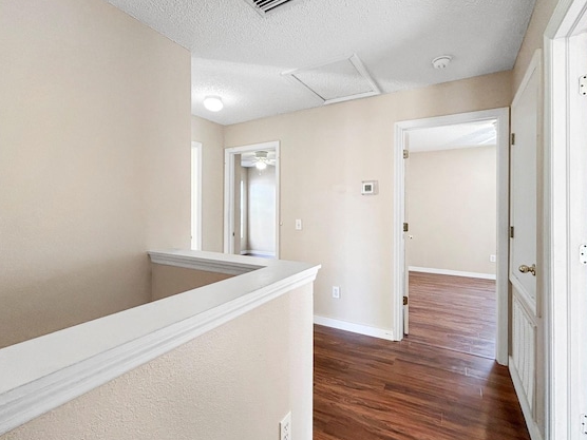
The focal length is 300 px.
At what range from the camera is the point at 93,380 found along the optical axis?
52 cm

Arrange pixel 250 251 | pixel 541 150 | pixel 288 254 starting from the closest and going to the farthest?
1. pixel 541 150
2. pixel 288 254
3. pixel 250 251

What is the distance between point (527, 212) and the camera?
172 cm

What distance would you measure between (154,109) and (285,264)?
4.46 feet

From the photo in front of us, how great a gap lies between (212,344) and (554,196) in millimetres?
1464

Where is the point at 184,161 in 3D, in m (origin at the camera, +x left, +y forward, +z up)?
(0.78, 2.11, 0.41)

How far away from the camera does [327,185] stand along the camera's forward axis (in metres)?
3.13

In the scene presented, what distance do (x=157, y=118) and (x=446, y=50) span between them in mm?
1996

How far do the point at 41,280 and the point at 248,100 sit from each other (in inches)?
90.3

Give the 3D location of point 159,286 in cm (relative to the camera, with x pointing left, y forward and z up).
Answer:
(83, 183, -41)

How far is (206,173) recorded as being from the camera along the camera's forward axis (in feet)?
11.6

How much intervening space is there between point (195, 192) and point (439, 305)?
335 centimetres

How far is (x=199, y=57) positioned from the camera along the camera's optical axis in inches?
86.2

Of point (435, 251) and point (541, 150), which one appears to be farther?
point (435, 251)

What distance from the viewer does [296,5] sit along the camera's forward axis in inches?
64.6

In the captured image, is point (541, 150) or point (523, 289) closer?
point (541, 150)

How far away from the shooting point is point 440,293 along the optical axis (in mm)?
4280

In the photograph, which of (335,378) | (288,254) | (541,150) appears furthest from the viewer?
(288,254)

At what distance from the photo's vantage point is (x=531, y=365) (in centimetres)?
160

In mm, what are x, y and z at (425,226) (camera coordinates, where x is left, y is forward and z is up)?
(-2572, 5733, -126)

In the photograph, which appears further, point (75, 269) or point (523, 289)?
point (523, 289)

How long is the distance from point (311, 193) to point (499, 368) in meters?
2.22

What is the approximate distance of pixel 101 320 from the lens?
0.66m
